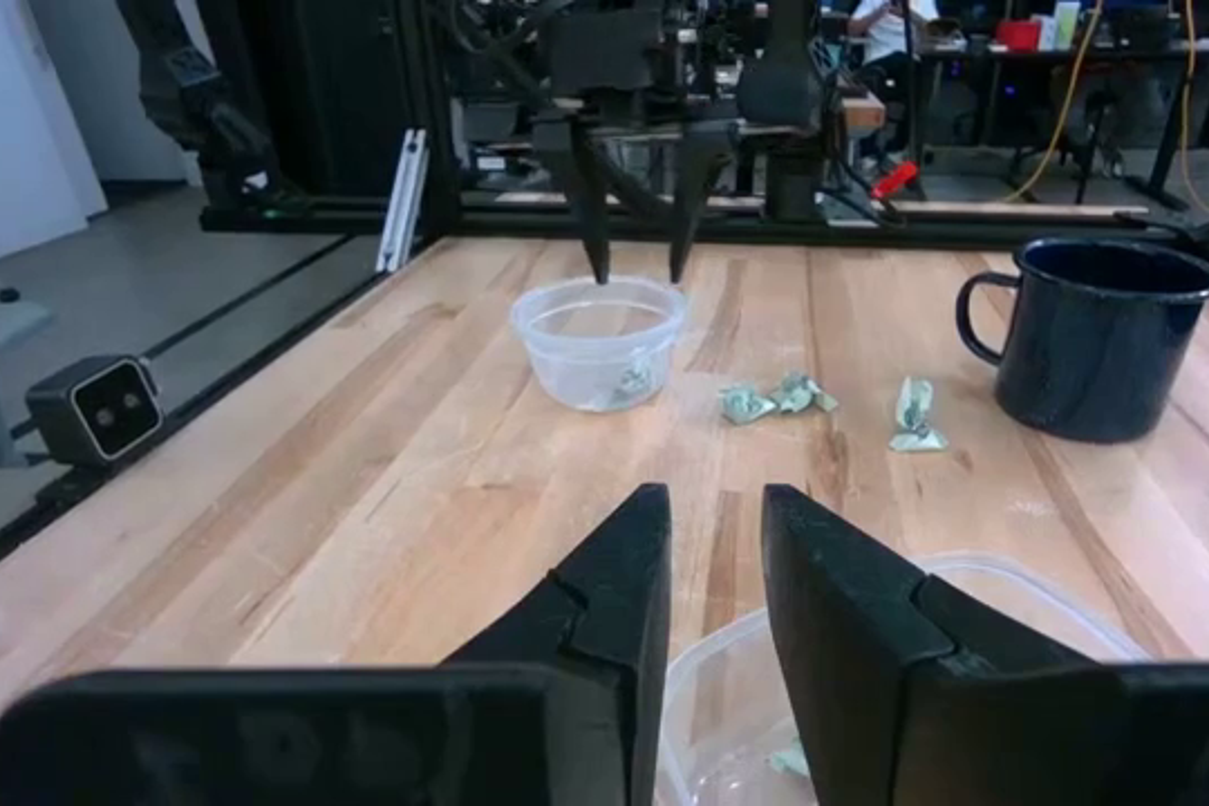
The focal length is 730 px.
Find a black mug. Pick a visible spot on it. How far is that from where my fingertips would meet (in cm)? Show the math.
Where the fingertips would meet: at (731, 526), depth ≈ 10.9 cm
Black mug: at (1116, 294), depth ≈ 37.2 cm
Ahead = object depth - fingertip depth = 37.2 - 10.9 = 26.3 cm
Right of the fingertips ≈ 22.3 cm
Down from the fingertips ≈ -7.4 cm
Straight-line distance = √(ahead² + right² + down²) = √(26.3² + 22.3² + (-7.4)²) = 35.3 cm
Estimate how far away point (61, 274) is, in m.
3.10
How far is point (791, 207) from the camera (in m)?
0.73
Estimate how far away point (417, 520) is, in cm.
36.3
